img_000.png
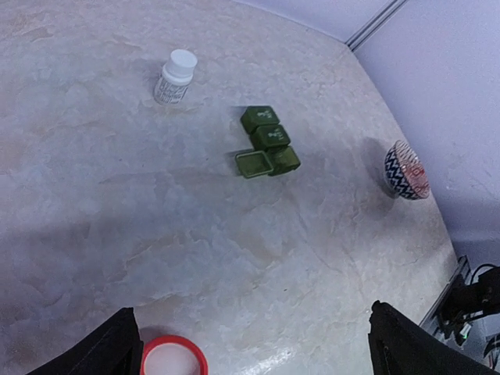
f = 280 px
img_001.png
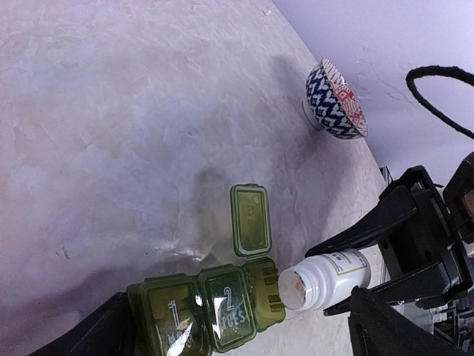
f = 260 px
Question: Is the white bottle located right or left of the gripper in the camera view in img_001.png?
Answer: right

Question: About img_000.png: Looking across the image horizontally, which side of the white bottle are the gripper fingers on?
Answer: right

